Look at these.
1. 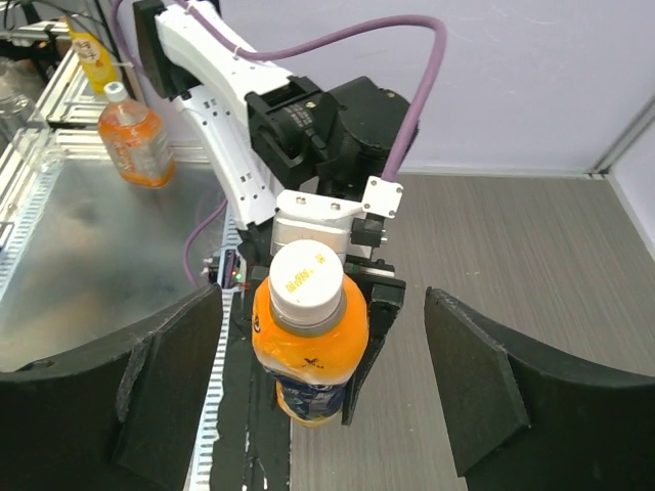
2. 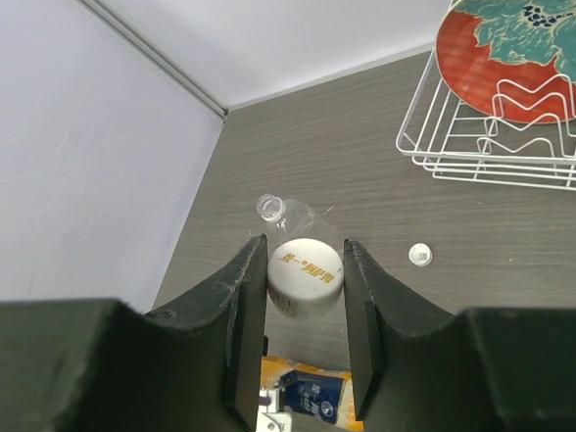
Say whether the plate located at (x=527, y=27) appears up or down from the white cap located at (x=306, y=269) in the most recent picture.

up

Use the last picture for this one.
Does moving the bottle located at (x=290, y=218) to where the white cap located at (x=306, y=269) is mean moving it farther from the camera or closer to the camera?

closer

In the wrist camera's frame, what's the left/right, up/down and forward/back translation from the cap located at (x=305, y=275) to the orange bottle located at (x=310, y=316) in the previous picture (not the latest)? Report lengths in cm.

right: 0.2, down: 1.7, forward: 0.4

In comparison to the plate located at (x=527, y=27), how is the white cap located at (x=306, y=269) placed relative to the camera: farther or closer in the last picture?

closer

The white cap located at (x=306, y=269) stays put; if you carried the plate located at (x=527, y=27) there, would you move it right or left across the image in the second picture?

left

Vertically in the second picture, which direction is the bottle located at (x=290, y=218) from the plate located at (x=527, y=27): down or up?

down

